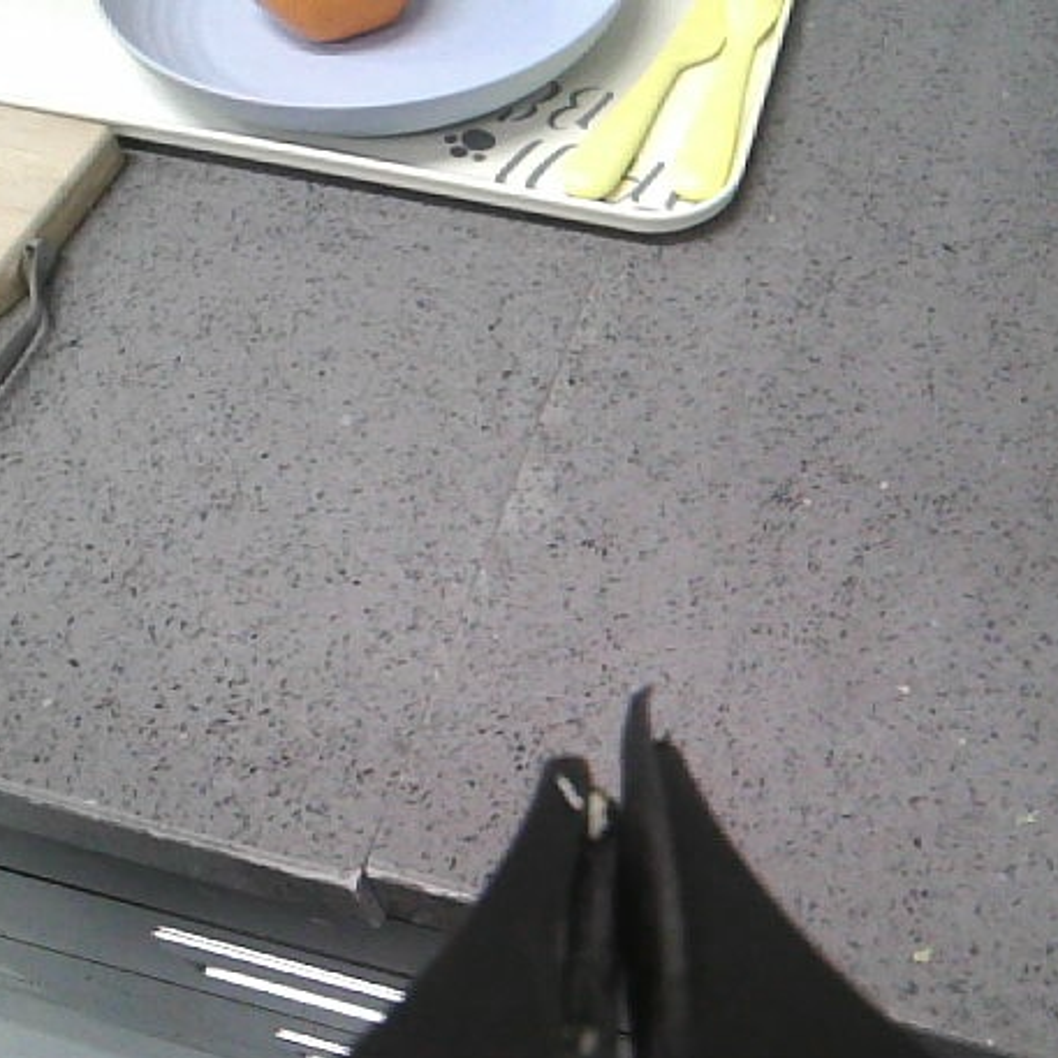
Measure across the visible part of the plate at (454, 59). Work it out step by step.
Real span ≈ 15.5 cm
Edges: (149, 68), (566, 68)
Span in pixels = 566 - 149 = 417 px
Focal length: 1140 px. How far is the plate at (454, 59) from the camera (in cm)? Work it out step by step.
Depth = focal length · real span / span in pixels = 1140 · 15.5 / 417 = 42.4 cm
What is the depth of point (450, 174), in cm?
43.8
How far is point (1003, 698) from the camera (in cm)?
32.0
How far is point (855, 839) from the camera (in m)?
0.30
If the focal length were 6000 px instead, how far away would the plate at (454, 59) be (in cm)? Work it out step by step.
Depth = focal length · real span / span in pixels = 6000 · 15.5 / 417 = 223.0 cm
